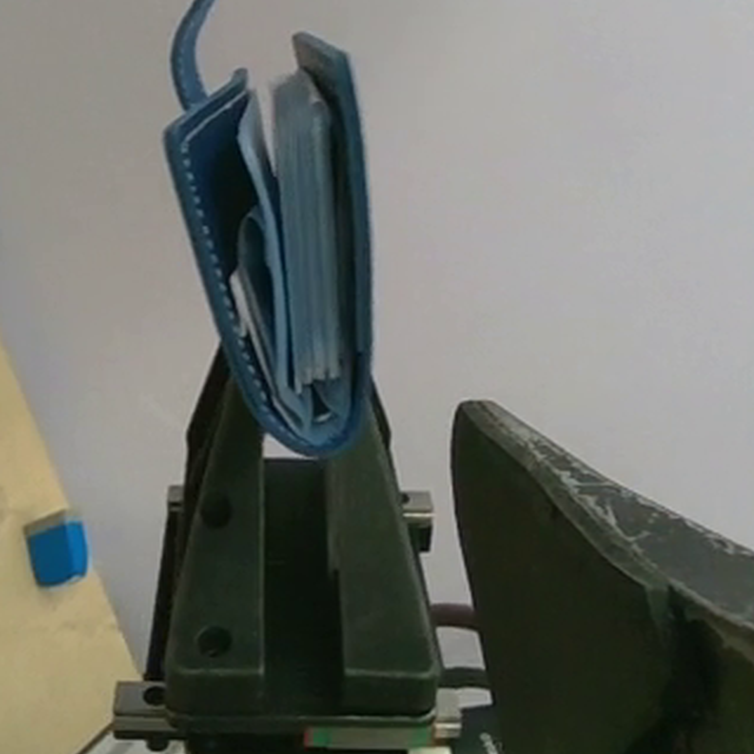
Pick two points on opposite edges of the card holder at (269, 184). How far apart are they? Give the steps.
Actual size ≈ 3.6 cm
Edges: (173, 178), (361, 145)
Size in the image = √((361 - 173)² + (178 - 145)²) = 191 px
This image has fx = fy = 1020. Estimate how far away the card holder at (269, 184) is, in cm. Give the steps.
Distance from the camera = focal length × actual size / size in the image = 1020 × 3.6 / 191 = 19.2 cm
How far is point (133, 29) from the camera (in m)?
0.838
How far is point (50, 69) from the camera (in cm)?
86.9
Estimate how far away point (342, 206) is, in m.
0.194
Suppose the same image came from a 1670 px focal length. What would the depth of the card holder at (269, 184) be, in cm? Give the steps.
Distance from the camera = focal length × actual size / size in the image = 1670 × 3.6 / 191 = 31.5 cm
